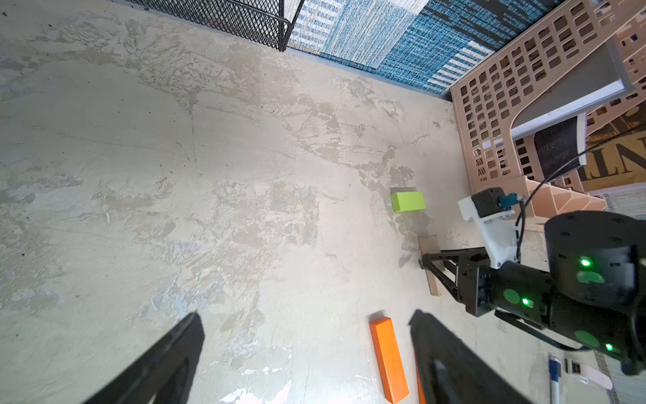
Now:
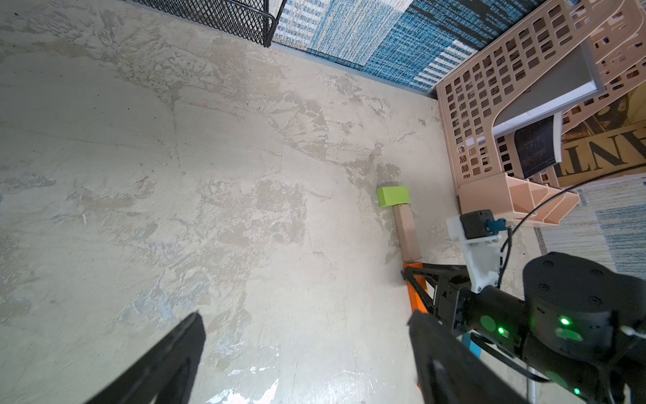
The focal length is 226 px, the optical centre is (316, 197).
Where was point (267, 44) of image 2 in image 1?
[282, 49]
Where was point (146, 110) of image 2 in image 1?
[166, 114]
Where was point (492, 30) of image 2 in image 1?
[509, 30]
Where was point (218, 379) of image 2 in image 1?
[232, 378]
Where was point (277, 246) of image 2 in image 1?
[290, 248]
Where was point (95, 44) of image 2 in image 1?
[120, 52]
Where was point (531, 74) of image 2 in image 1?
[552, 74]
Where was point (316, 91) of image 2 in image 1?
[329, 94]
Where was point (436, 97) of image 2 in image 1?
[451, 99]
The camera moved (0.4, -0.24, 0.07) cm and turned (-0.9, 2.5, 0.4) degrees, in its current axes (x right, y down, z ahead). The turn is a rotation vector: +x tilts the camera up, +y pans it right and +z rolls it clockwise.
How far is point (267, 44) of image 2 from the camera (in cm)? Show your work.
Same point in image 1: (282, 49)
Lens distortion: small, but non-square pixels can throw off triangulation
Depth by eye ≈ 27.4 cm
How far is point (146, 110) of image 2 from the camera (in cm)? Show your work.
Same point in image 1: (166, 114)
Lens distortion: small
With the camera's turn undone = (166, 114) rotated by (0.9, -2.5, -0.4) degrees = (150, 108)
Parallax in x = 150 - 146 = 4 px, too small to triangulate
Depth by eye ≈ 26.5 cm
